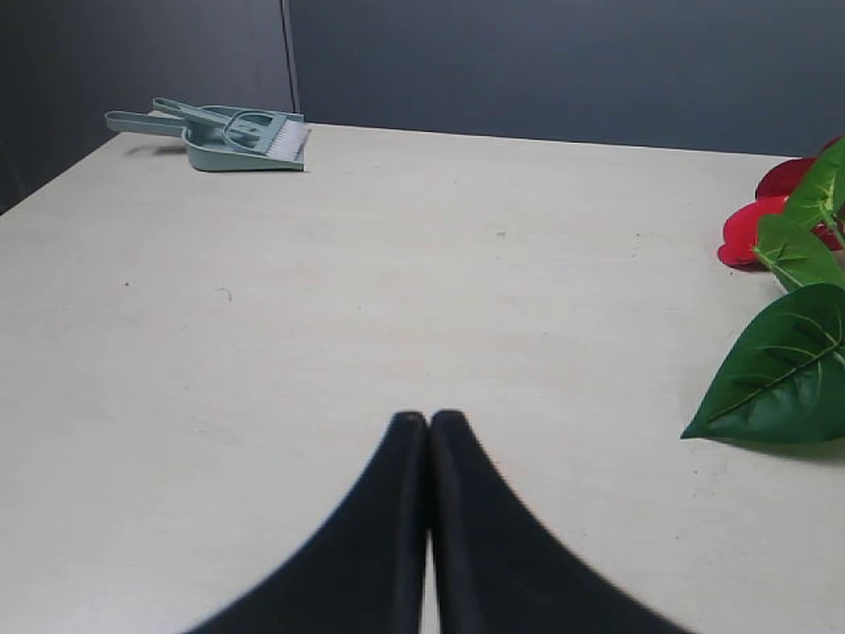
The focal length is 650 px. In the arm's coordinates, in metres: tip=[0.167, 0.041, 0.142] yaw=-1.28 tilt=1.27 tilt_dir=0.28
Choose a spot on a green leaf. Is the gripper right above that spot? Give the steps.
Green leaf: at (784, 371)
Spot straight below the gripper: below the picture
Gap right in the picture ≈ 0.190 m
Gap up in the picture ≈ 0.162 m
Picture right, in the arm's axes = (cos(yaw), sin(yaw)) = (cos(-1.28), sin(-1.28)) = (0.287, -0.958)
Picture up, in the arm's axes = (-sin(yaw), cos(yaw)) = (0.958, 0.287)
Move = gap right * picture right + gap up * picture up = 0.190 * (0.287, -0.958) + 0.162 * (0.958, 0.287) = (0.210, -0.136) m
Goal = tip + move = (0.167, 0.041) + (0.210, -0.136) = (0.377, -0.095) m
Distance to move = sqrt(0.210^2 + (-0.136)^2) = 0.250 m
Lined up (within 0.02 m)? 0.250 >= 0.02, so no
